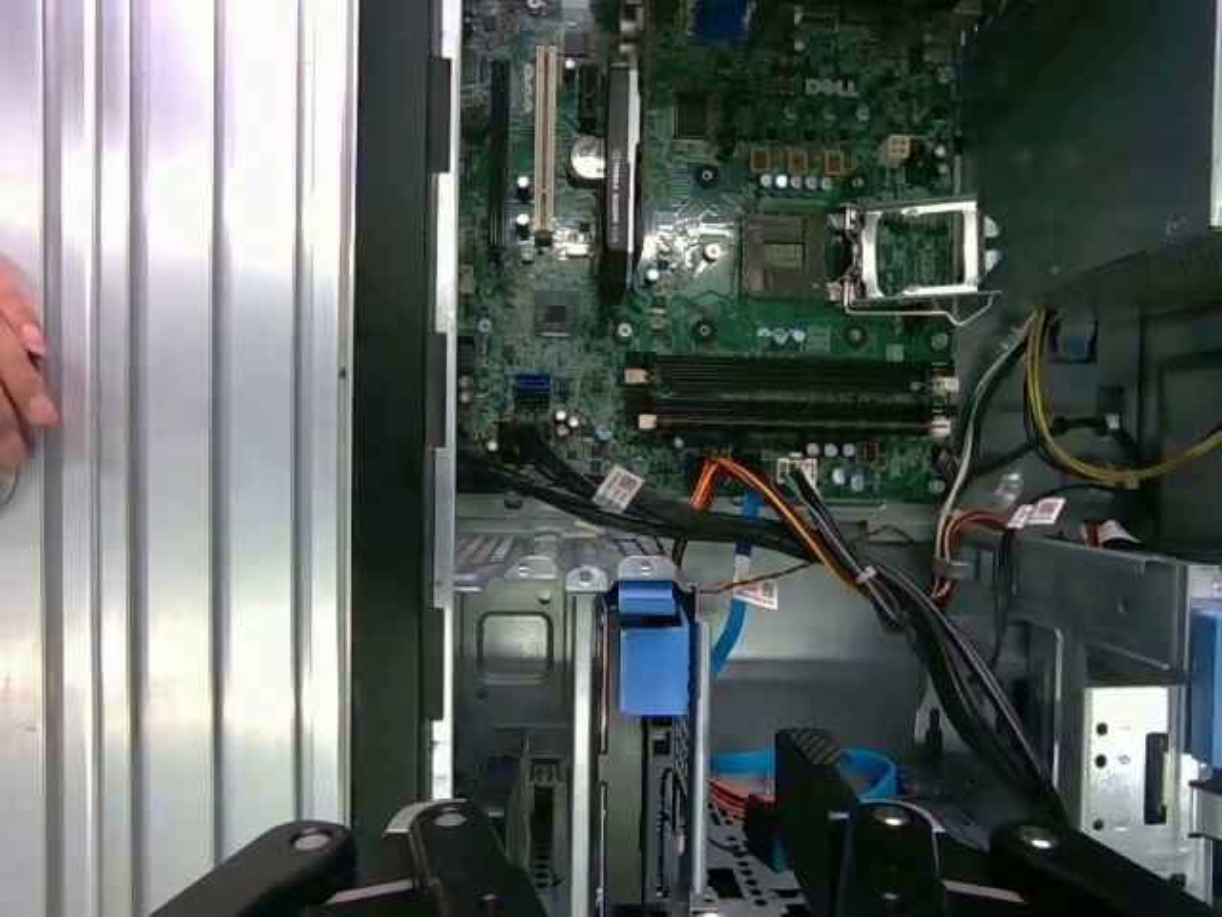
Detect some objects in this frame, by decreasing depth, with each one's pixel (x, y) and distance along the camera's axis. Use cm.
- blue plastic latch: [1075, 341]; 38.8 cm
- green motherboard: [652, 251]; 36.4 cm
- yellow cable: [1033, 384]; 35.3 cm
- blue cable: [734, 625]; 31.7 cm
- black cable bundle: [969, 690]; 27.9 cm
- blue plastic latch: [1205, 661]; 22.7 cm
- blue plastic latch: [655, 640]; 22.6 cm

